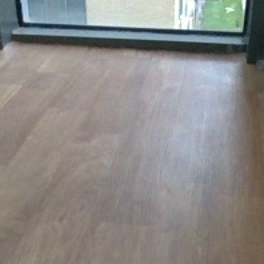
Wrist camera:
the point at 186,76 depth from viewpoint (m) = 1.53
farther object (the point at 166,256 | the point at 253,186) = point at 253,186
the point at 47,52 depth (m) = 1.71
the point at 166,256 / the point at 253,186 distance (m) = 0.27
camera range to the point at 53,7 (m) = 1.96
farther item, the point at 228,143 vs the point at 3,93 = point at 3,93
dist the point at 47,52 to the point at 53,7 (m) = 0.31
